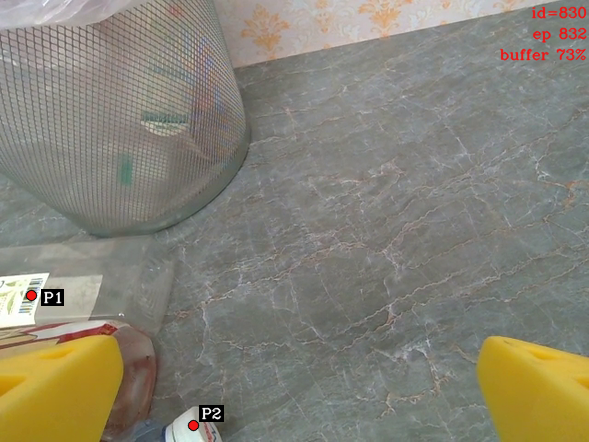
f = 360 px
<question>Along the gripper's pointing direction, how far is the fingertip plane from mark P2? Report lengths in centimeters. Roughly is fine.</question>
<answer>6</answer>
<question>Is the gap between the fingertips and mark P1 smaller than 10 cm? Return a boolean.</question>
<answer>False</answer>
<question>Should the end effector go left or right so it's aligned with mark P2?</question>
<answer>left</answer>
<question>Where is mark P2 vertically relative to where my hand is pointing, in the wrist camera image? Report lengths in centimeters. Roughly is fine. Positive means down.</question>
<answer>+12</answer>
